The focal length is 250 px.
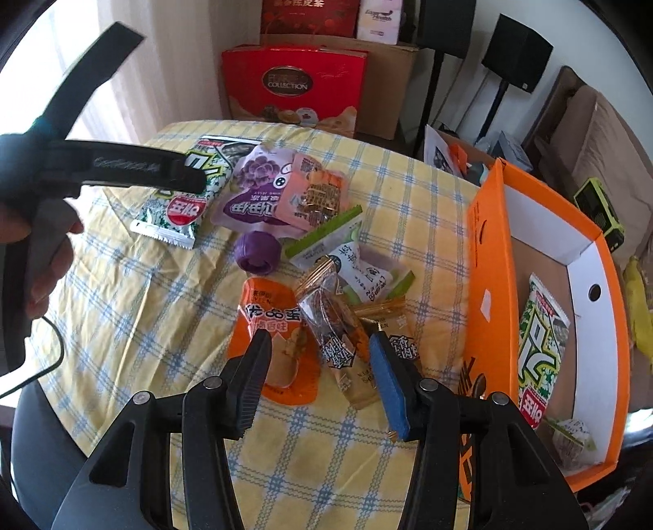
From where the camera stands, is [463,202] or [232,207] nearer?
[232,207]

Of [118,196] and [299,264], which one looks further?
[118,196]

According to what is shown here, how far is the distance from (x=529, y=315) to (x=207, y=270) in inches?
10.20

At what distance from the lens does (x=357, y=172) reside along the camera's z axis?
9.35 inches

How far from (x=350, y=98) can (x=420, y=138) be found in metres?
0.40

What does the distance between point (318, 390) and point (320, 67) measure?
0.54 metres

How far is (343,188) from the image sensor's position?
0.684 ft

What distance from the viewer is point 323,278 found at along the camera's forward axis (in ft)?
0.48

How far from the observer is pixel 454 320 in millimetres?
167

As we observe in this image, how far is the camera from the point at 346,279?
0.498ft

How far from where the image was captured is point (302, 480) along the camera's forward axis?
0.11m

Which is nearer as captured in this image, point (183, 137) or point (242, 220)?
point (242, 220)

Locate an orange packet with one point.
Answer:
[269,321]

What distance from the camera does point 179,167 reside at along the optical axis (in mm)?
106

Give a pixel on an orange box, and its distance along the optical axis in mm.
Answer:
(485, 265), 149 mm

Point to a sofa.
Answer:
(603, 135)

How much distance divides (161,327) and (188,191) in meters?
0.10

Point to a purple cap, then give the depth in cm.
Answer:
(258,253), 15.8 cm

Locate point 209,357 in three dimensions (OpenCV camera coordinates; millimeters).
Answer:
(-71, 56, 144)

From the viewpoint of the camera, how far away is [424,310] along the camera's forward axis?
17.0 centimetres

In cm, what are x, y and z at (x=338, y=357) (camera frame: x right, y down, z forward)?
(1.0, 4.6, 12.8)
